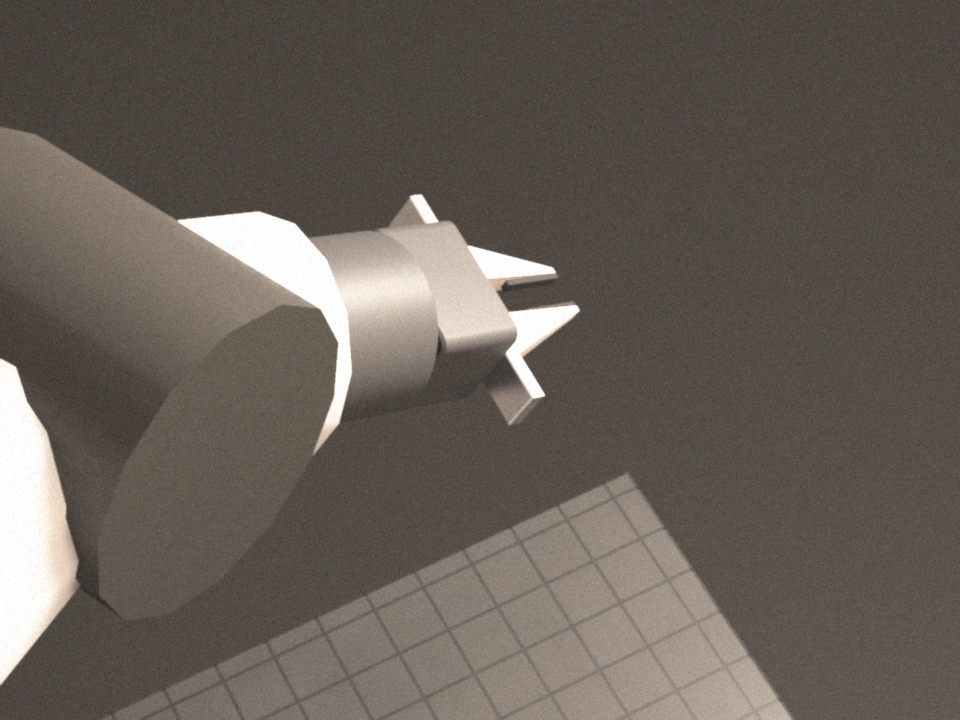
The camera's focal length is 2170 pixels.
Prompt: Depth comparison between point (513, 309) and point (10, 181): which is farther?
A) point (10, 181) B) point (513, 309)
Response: B)

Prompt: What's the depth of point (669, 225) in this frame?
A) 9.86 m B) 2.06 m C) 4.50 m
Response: B)

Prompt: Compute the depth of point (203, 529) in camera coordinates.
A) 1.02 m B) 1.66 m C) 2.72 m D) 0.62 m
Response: D)

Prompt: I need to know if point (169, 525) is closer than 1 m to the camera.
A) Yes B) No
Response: A)

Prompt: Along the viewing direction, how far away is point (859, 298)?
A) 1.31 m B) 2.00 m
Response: B)

